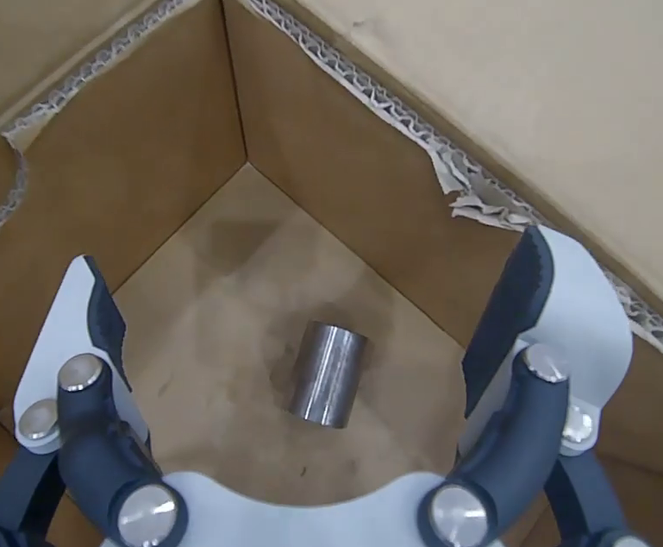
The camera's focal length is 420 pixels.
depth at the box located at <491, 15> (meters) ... 0.126
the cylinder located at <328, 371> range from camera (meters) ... 0.233
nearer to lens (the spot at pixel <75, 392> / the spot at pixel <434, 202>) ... spot at pixel <75, 392>
